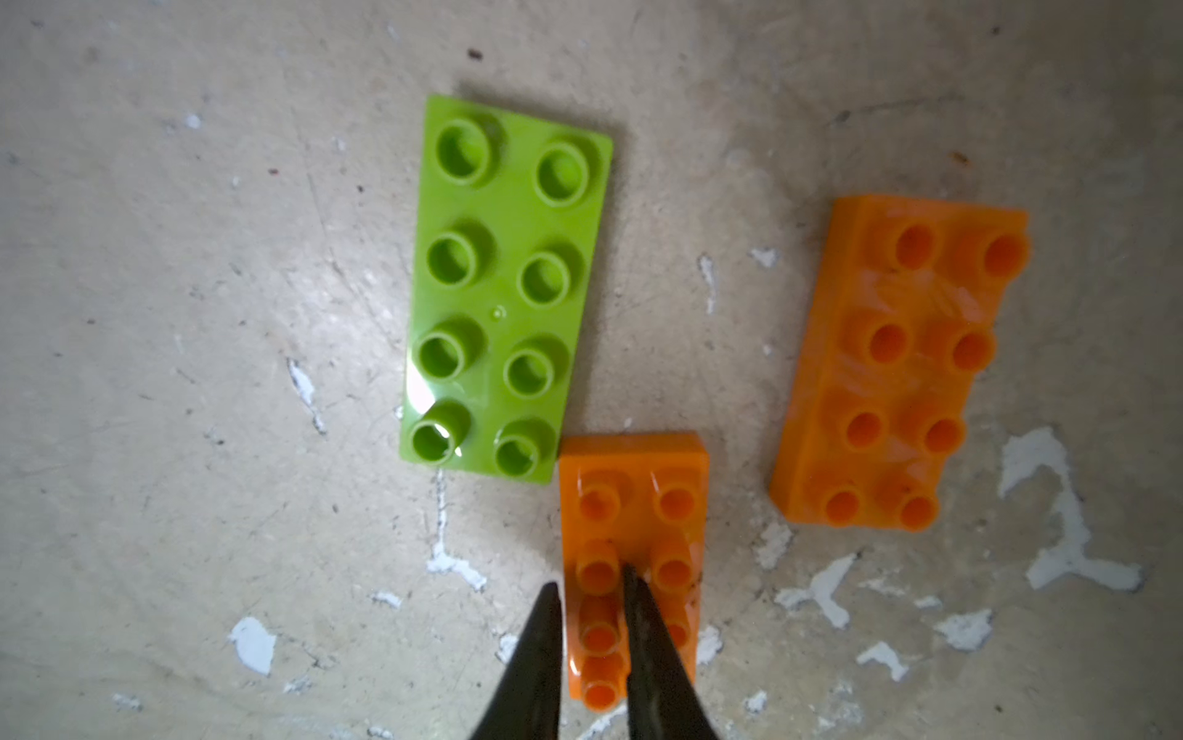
If the image were rotated by four quarter turns, would the orange brick near <922, 263> sit on the left or right?
A) right
B) left
A
If a line-scan sensor read this frame column by column starting from the right edge, which would it capture first, the lime green lego brick near <511, 173> or the orange brick near <922, 263>?
A) the lime green lego brick
B) the orange brick
B
